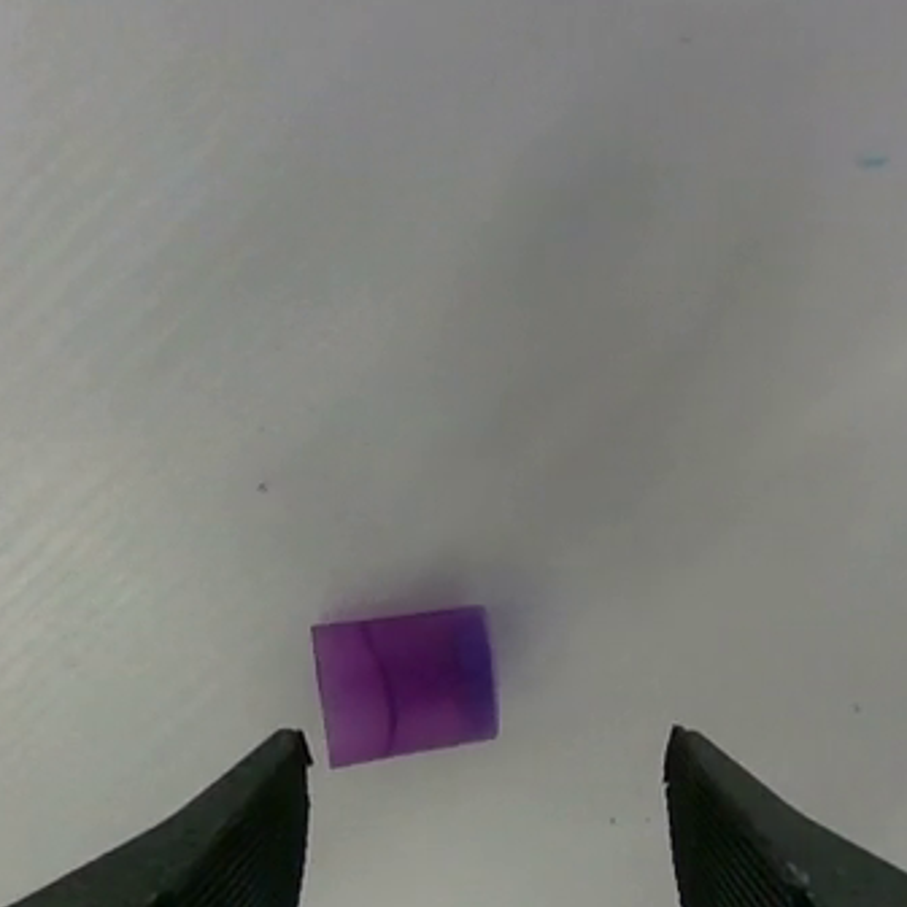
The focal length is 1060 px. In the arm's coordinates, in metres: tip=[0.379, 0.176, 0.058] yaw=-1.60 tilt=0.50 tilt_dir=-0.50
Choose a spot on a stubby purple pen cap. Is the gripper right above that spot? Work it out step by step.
Stubby purple pen cap: at (408, 678)
Going straight down, the gripper lands at: (430, 644)
Error right in the picture ~ -0.004 m
Error up in the picture ~ -0.005 m
Picture right, in the arm's axes = (cos(yaw), sin(yaw)) = (cos(-1.60), sin(-1.60)) = (-0.029, -1.000)
Picture up, in the arm's axes = (-sin(yaw), cos(yaw)) = (1.000, -0.029)
Move = error right * picture right + error up * picture up = -0.004 * (-0.029, -1.000) + (-0.005) * (1.000, -0.029) = (-0.005, 0.004) m
New position = tip + move = (0.379, 0.176) + (-0.005, 0.004) = (0.374, 0.180) m
Length of the move = sqrt((-0.005)**2 + 0.004**2) = 0.006 m
Lined up (within 0.02 m)? 0.006 < 0.02, so yes
